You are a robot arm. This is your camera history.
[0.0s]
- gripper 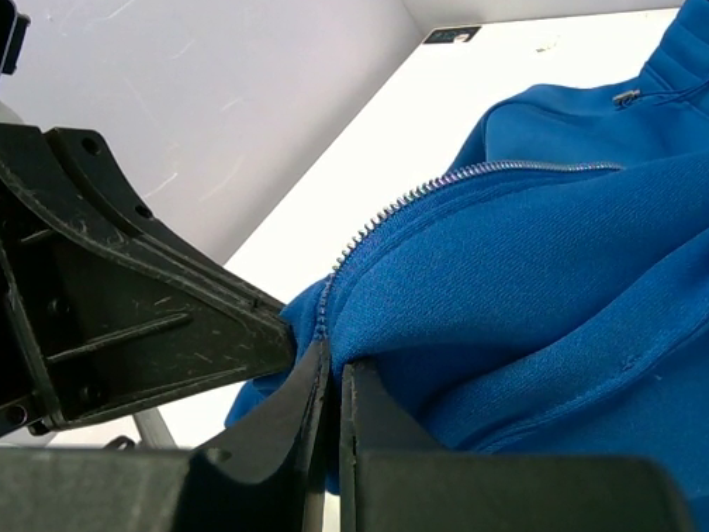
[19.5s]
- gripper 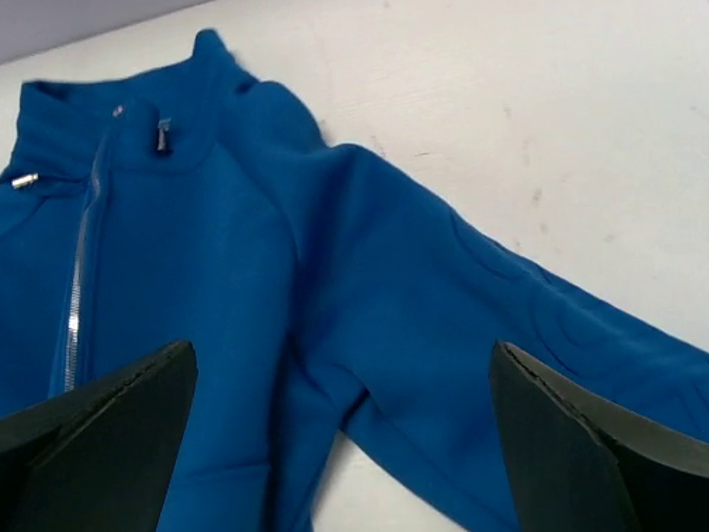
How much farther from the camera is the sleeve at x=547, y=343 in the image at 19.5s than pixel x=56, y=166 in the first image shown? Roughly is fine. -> 154 mm
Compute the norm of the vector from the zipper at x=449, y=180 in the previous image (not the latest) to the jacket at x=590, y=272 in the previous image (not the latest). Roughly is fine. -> 45 mm
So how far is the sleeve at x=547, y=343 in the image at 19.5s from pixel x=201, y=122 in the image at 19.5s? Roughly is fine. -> 330 mm
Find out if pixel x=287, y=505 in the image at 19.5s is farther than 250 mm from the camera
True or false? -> True
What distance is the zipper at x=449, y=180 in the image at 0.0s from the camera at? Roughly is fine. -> 156 mm
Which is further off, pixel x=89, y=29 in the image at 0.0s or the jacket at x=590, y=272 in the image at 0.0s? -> Pixel x=89, y=29 in the image at 0.0s
